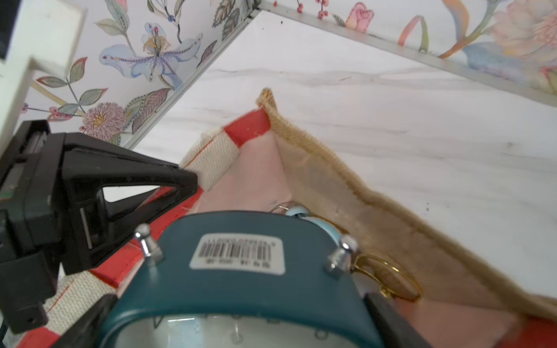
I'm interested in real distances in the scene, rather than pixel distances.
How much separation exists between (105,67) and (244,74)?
280mm

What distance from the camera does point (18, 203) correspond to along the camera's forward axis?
9.1 centimetres

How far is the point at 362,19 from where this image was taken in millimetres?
522

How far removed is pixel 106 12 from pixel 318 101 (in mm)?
411

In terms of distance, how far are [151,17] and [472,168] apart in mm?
595

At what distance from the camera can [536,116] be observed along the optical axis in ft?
1.33

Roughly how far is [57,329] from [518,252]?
455 millimetres

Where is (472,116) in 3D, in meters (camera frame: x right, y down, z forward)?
(0.268, -0.077, 0.419)

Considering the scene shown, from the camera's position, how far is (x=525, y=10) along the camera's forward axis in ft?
1.25

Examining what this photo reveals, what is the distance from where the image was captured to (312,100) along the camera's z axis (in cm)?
47.6

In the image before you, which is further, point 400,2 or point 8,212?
point 400,2

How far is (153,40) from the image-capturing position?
523mm

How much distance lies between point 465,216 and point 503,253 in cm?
4.8

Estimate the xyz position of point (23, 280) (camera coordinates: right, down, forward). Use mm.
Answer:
(-100, 39, 92)

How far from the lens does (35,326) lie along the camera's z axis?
10.4 cm

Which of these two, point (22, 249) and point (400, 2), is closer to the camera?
point (22, 249)

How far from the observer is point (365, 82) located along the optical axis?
0.47 metres

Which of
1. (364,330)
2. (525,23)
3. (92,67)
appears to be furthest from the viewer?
(92,67)

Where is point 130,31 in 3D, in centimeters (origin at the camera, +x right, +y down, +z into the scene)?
(-29.4, -26.5, 47.8)

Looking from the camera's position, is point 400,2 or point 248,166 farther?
point 400,2

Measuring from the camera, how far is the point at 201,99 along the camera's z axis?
0.52 m

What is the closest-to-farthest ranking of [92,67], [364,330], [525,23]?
[364,330], [525,23], [92,67]

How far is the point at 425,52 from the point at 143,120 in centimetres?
59.7
